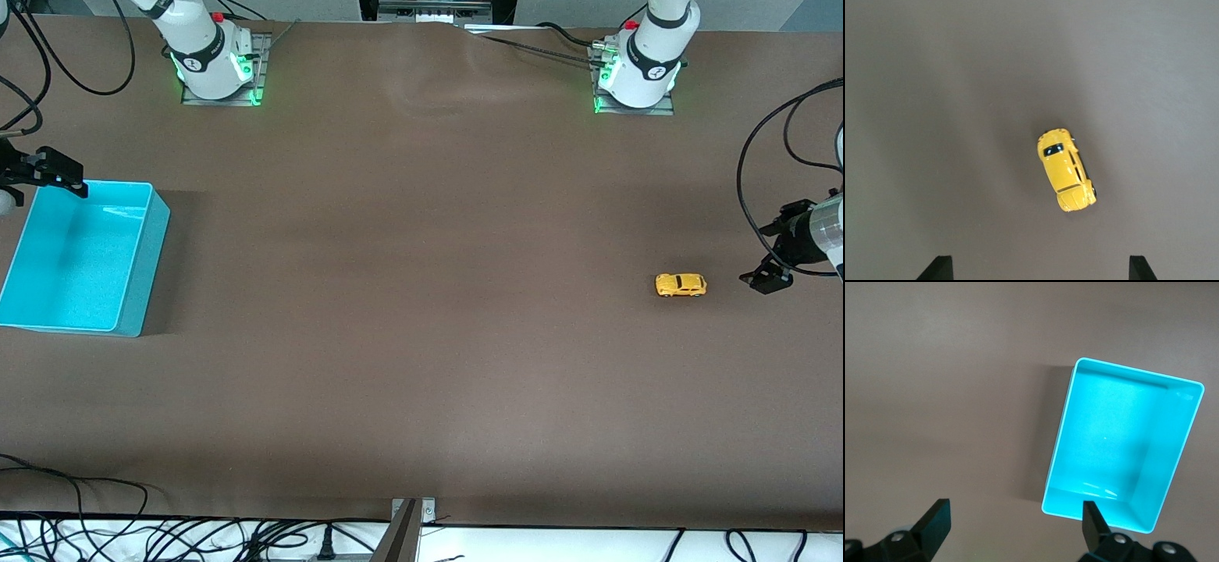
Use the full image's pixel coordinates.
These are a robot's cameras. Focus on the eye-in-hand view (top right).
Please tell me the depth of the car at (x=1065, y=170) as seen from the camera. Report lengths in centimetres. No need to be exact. Approx. 35 centimeters
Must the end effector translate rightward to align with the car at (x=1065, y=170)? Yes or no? Yes
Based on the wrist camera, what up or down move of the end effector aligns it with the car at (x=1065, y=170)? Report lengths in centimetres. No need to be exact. Up by 2 centimeters
